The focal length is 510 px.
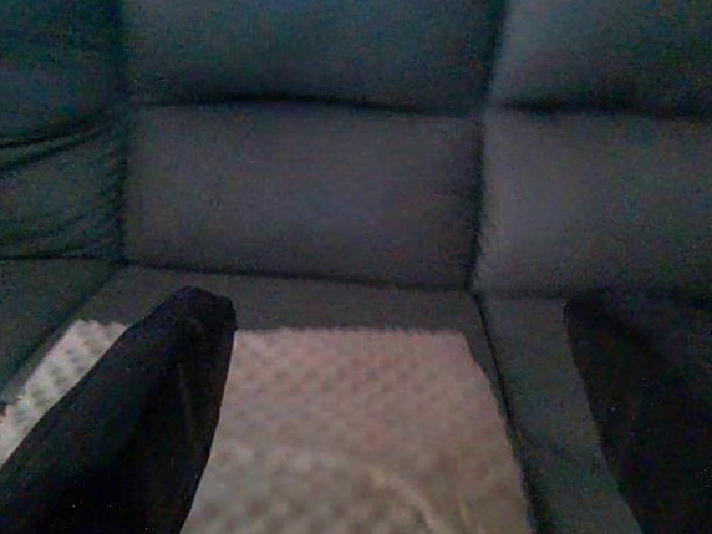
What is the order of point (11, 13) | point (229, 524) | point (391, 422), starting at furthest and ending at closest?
point (11, 13) → point (391, 422) → point (229, 524)

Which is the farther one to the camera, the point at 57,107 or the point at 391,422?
the point at 57,107

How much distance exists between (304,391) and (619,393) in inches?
15.47

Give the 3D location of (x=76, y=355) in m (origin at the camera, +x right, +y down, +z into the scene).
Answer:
(-0.266, 0.084, 0.485)

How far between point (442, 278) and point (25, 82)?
63.4 cm

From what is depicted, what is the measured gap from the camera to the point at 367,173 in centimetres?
72.1

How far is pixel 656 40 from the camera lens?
2.091ft

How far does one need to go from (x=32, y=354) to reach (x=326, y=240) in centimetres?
38.3

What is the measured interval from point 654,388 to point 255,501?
34.4cm

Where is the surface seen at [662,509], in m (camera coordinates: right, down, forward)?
(0.043, 0.034, 0.070)

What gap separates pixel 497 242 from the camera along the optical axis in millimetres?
721

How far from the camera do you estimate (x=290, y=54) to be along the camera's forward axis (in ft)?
2.25

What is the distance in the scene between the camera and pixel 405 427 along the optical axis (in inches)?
16.36

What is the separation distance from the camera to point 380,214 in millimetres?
724

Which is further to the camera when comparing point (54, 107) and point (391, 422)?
point (54, 107)

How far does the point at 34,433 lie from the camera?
0.204 ft

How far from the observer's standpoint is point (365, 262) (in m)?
0.73

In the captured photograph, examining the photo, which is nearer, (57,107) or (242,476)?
(242,476)

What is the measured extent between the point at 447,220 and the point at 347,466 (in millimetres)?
432

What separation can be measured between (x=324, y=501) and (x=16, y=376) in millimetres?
391

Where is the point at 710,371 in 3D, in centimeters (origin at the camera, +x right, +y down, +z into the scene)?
(4.8, 1.4, 6.8)

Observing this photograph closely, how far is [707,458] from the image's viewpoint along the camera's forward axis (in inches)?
2.45

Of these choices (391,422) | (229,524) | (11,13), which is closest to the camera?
(229,524)
